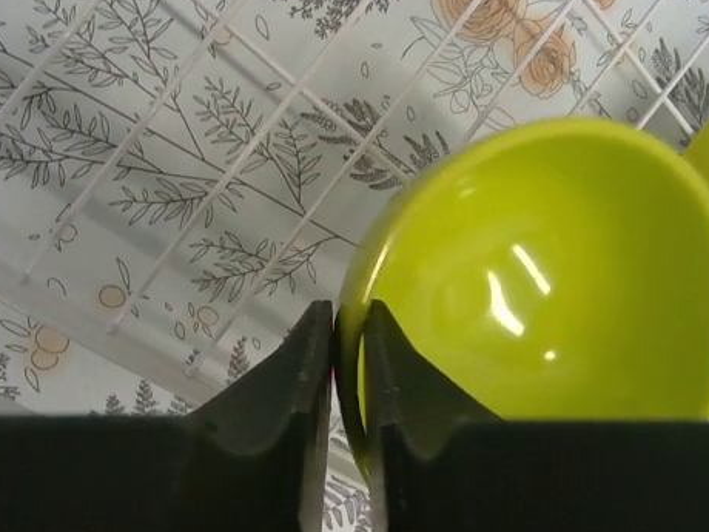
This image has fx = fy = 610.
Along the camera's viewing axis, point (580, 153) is 146 millimeters out.
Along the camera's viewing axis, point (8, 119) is 183 millimeters out.
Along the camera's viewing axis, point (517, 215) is 170 millimeters out.
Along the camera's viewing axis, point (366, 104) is 222 millimeters out.
